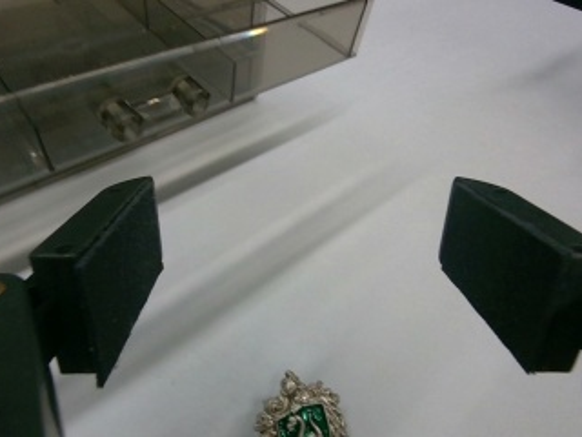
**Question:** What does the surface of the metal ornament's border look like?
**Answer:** It has a raised, intricately sculpted decorative texture.

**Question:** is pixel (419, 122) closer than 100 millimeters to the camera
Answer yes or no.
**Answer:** no

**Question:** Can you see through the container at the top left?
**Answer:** Yes, it's see-through.

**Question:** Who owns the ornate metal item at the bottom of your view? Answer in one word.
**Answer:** Unknown

